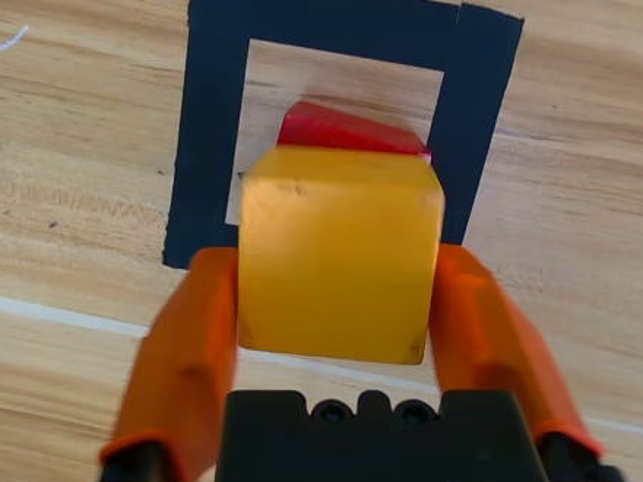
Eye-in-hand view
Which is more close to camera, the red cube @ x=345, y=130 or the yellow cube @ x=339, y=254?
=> That's the yellow cube.
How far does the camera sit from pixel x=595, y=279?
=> Roughly 19.8 cm.
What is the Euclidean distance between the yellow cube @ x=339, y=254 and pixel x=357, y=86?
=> They're about 8.4 cm apart.
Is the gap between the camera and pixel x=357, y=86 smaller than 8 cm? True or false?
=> false
